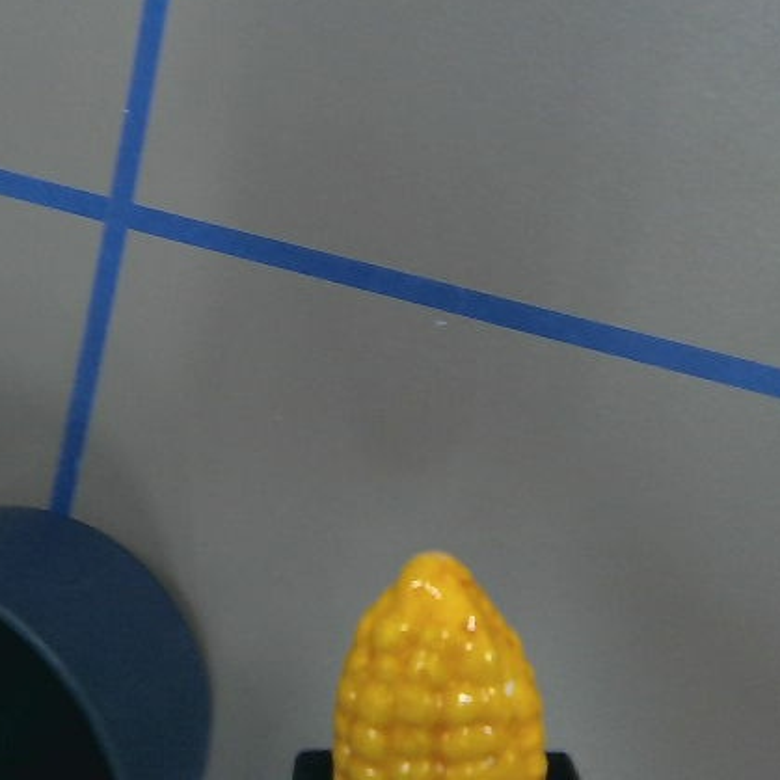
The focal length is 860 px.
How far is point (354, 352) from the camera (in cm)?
32.7
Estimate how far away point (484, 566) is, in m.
0.322
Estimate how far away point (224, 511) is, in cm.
34.1
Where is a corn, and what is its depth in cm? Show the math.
Pixel: (436, 678)
Edges: (345, 665), (531, 665)
Size in the image = 531 - 345 = 186 px
Actual size: about 3.4 cm
Depth = focal length * actual size / size in the image = 860 * 3.4 / 186 = 15.7 cm
